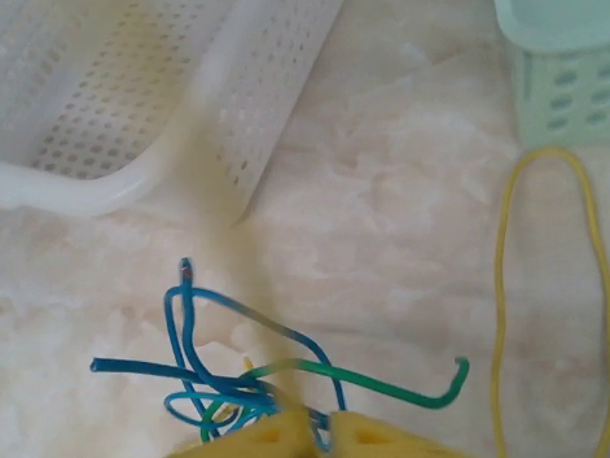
depth to pixel (184, 145):
17.3 centimeters.
straight-line distance pixel (184, 145) to pixel (557, 100):
14.5 centimeters.
lens-to-pixel (30, 270) distance:
31.5 centimeters.
spatial distance pixel (352, 221) to pixel (545, 348):
10.5 centimeters.
